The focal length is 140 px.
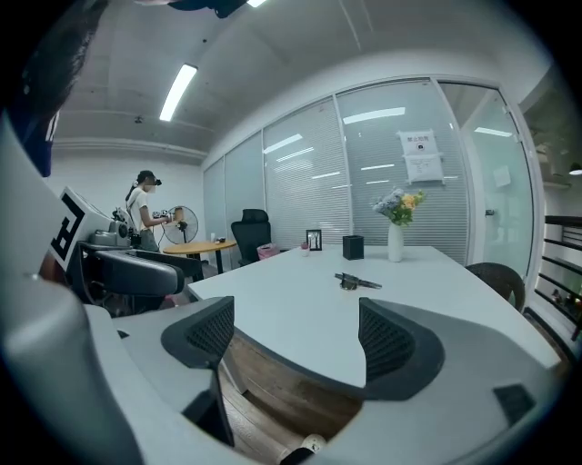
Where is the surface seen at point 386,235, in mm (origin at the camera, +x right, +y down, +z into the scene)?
(820, 31, 1067)

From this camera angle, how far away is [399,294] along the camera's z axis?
1.000 feet

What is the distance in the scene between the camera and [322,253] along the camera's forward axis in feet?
2.841

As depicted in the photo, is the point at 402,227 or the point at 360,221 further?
the point at 360,221

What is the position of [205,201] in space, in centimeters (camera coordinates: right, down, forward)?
(-209.4, -74.7, 293.4)

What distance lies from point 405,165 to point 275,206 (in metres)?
1.454

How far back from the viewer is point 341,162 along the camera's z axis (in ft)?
3.977

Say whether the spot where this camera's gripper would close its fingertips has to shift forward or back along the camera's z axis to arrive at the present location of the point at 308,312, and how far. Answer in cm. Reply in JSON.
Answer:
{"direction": "forward", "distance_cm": 19.1}

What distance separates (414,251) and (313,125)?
5.099 ft

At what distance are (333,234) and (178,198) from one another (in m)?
3.383

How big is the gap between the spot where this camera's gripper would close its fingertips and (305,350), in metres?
0.173

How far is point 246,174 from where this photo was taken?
1980 mm

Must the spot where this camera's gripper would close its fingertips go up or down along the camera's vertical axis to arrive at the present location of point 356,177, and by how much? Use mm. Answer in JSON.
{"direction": "up", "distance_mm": 563}

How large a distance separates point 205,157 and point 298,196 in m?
2.930

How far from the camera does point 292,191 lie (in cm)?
155.7

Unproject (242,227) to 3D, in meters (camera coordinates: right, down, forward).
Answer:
(-0.553, -0.052, 1.466)

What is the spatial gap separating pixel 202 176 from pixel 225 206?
4.985ft

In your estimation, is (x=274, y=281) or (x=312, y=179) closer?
(x=274, y=281)

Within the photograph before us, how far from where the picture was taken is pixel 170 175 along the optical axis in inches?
95.63

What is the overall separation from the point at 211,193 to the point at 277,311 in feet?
10.332

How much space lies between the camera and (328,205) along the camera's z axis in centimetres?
133.6

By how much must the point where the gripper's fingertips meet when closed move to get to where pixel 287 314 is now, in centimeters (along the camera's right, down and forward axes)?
(-0.4, 14.2, 18.9)

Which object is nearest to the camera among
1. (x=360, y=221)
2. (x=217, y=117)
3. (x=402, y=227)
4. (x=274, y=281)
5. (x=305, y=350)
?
(x=305, y=350)

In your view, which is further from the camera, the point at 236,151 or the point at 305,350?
the point at 236,151

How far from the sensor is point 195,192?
113.39 inches

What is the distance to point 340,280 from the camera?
0.459m

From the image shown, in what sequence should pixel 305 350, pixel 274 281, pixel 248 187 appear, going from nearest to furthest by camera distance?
pixel 305 350 < pixel 274 281 < pixel 248 187
